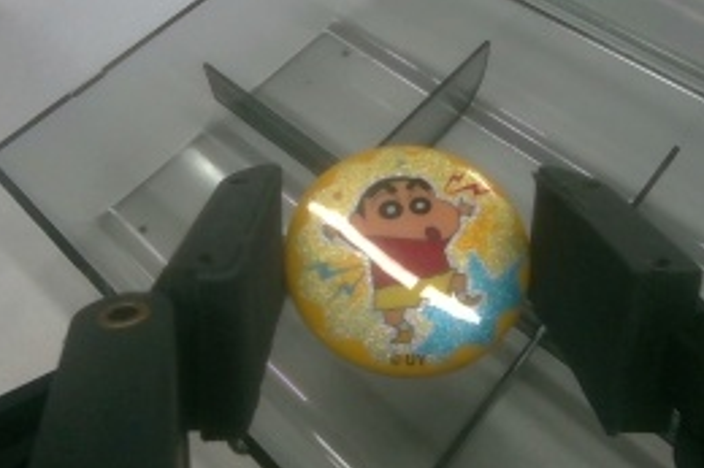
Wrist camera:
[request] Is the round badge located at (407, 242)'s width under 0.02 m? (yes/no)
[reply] No.
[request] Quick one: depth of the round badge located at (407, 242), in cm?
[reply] 8.8 cm.
